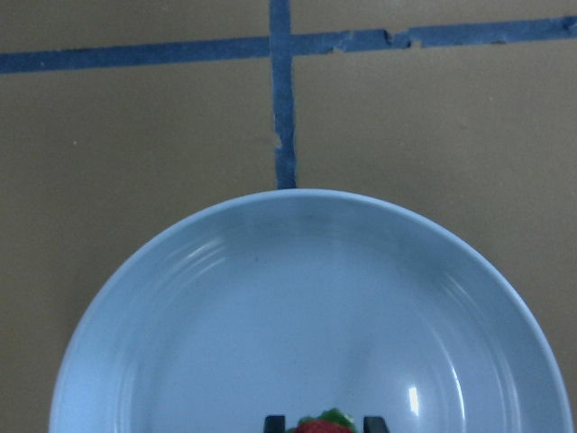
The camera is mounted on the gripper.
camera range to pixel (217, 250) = 17.6 centimetres
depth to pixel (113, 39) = 19.3 centimetres
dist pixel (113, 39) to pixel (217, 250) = 11.1 centimetres
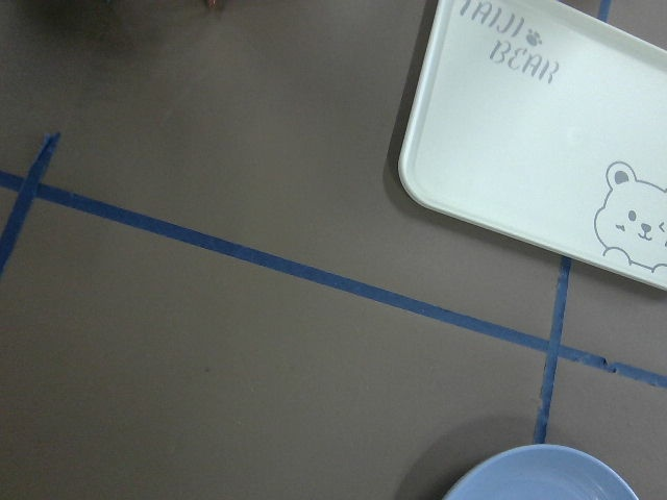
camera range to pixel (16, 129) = 32.6 centimetres
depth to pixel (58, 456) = 30.0 centimetres
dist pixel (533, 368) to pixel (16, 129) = 41.3 centimetres
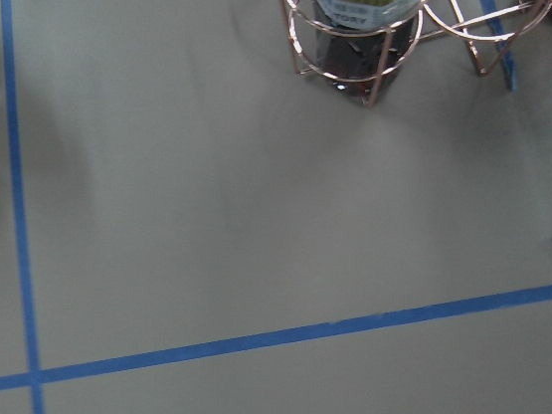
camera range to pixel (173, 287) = 35.4 centimetres
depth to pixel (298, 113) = 36.1 centimetres
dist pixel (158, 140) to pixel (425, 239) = 22.0 centimetres
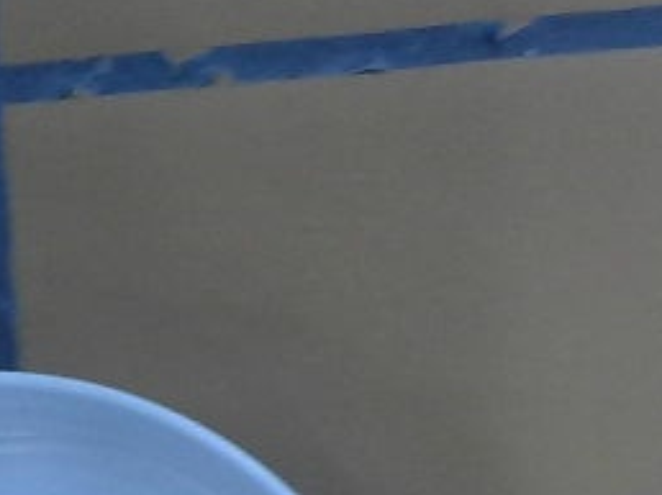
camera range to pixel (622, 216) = 27.9 centimetres
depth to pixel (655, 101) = 27.8 centimetres
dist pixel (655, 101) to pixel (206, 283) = 11.8 centimetres
